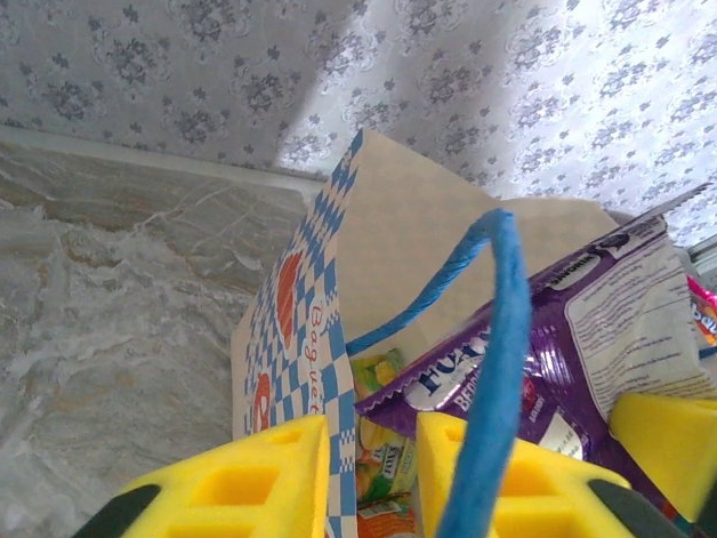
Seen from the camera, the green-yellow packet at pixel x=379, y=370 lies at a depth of 0.417 m.
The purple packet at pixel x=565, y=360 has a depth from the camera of 0.152 m.
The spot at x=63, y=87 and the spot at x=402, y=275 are 0.366 m apart.
